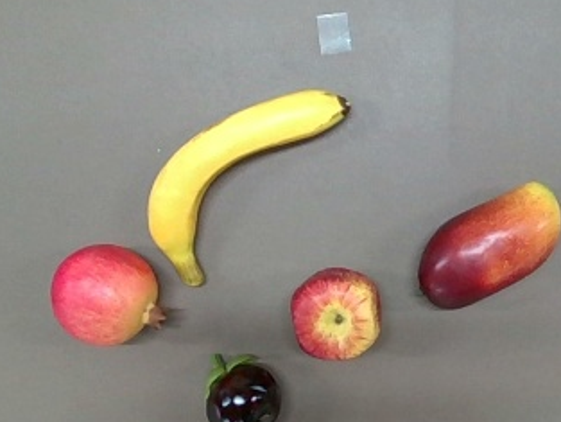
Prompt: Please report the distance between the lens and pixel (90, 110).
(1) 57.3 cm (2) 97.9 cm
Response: 1

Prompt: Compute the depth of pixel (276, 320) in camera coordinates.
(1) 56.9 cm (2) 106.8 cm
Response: 1

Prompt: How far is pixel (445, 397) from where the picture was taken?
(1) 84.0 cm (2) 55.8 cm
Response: 2

